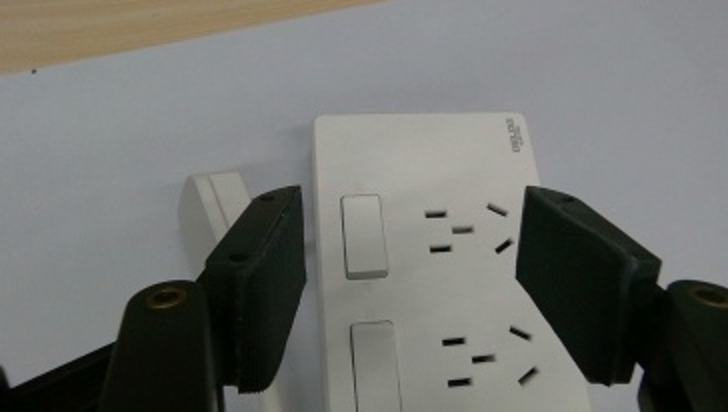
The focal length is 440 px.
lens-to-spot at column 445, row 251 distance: 15 cm
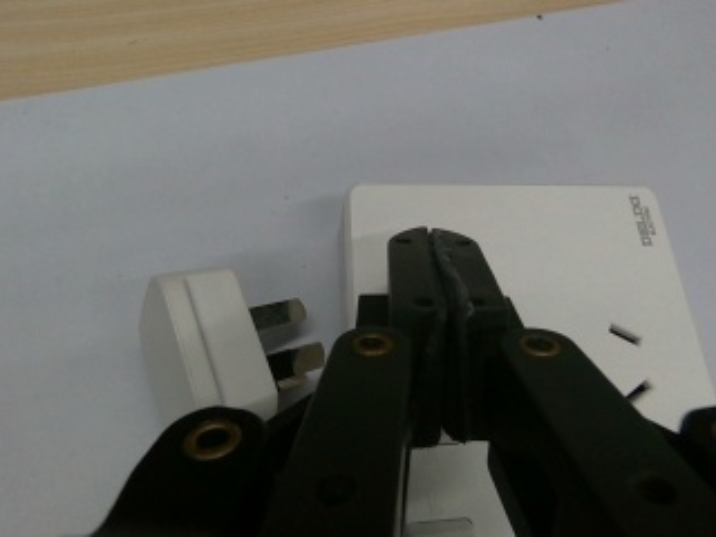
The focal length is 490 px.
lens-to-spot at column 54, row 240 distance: 14 cm
